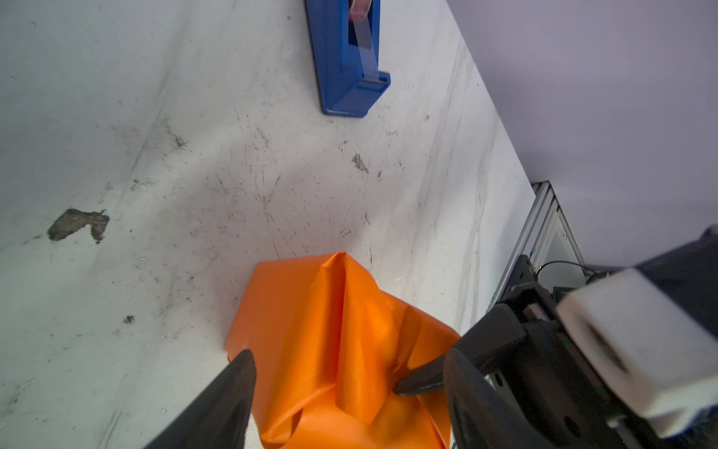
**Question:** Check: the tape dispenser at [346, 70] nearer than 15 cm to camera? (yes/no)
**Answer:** no

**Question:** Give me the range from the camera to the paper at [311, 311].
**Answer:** 13.4 cm

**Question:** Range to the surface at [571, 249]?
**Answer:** 63.8 cm

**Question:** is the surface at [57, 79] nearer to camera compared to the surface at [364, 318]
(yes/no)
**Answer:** no

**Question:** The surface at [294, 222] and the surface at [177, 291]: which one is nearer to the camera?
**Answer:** the surface at [177, 291]

